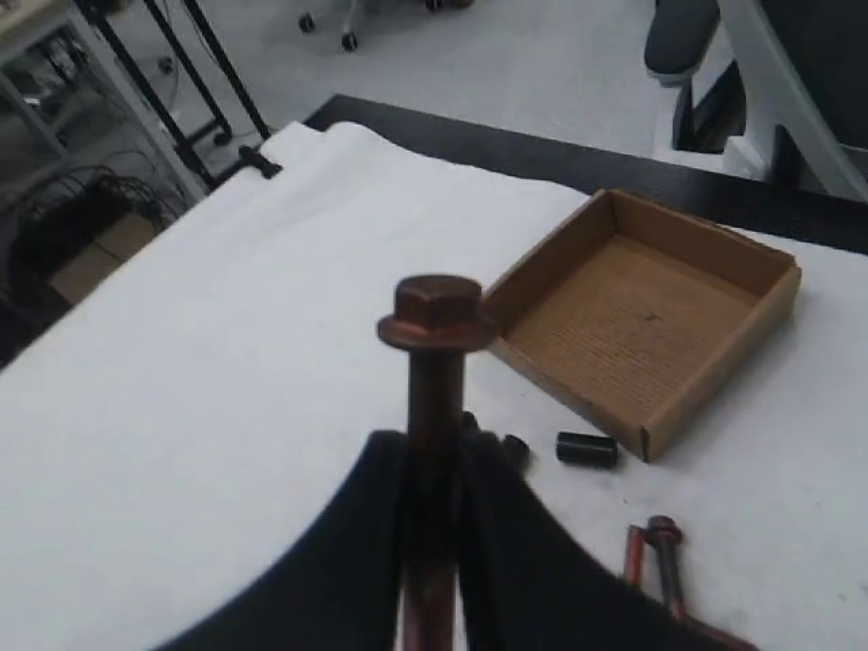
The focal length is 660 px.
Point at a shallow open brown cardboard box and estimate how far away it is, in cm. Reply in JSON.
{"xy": [705, 385], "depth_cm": 39.4}
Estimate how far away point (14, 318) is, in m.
1.819
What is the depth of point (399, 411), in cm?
47.7
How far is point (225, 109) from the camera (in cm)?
257.1
